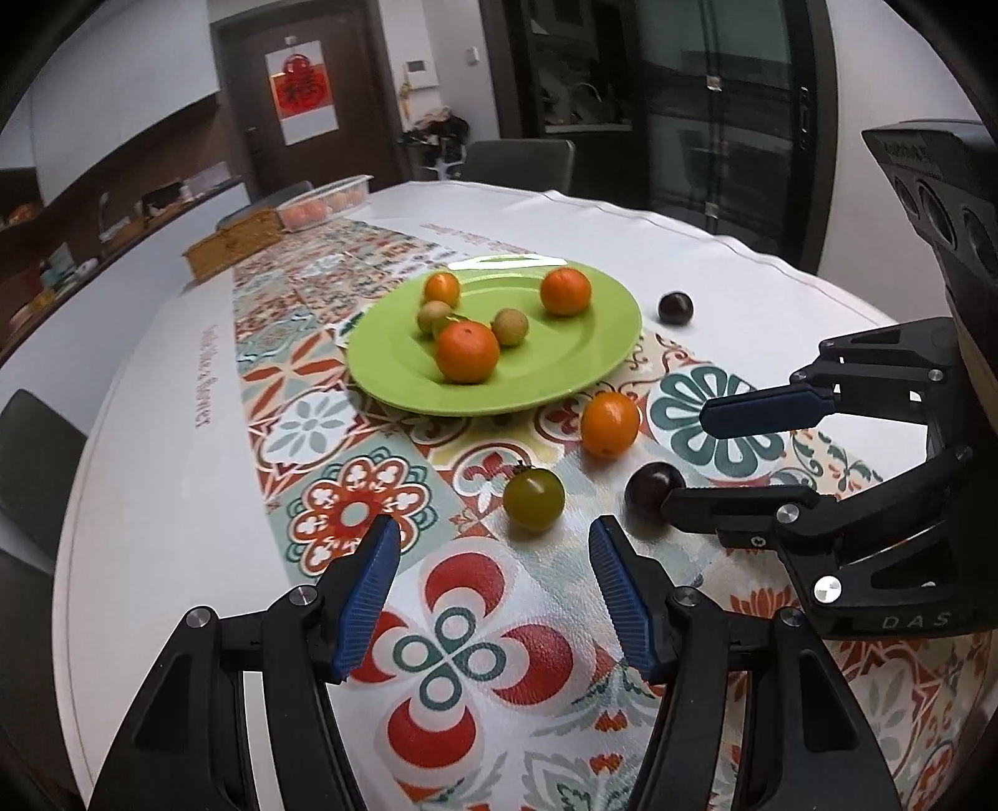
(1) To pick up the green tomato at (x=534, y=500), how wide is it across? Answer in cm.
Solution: The span of the green tomato at (x=534, y=500) from edge to edge is 2.7 cm.
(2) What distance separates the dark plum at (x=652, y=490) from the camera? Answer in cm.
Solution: The distance between the lens and the dark plum at (x=652, y=490) is 15.6 cm.
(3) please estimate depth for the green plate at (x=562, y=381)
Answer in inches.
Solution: From where the picture was taken, the green plate at (x=562, y=381) is about 8.5 in away.
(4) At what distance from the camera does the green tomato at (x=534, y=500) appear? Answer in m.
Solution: The green tomato at (x=534, y=500) has a depth from the camera of 0.159 m.
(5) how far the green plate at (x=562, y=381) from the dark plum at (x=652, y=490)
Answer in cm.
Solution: Straight-line distance, the green plate at (x=562, y=381) to the dark plum at (x=652, y=490): 8.5 cm.
